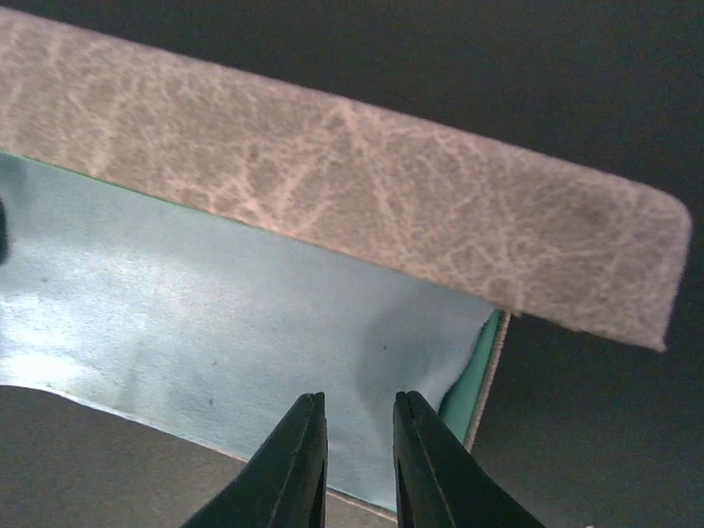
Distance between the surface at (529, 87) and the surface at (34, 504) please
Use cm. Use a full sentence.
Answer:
Taking depth into account, the surface at (529, 87) and the surface at (34, 504) are 19.9 centimetres apart.
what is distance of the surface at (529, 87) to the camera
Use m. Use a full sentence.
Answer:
Measured from the camera, the surface at (529, 87) is 0.127 metres away.
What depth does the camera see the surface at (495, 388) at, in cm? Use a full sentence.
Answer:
The depth of the surface at (495, 388) is 12.2 centimetres.
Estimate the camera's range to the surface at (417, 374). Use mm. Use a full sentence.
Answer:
The z-distance from the camera to the surface at (417, 374) is 118 millimetres.
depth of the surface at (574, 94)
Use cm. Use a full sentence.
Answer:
The estimated depth of the surface at (574, 94) from the camera is 12.6 centimetres.
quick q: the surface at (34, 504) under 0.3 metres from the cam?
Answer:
yes
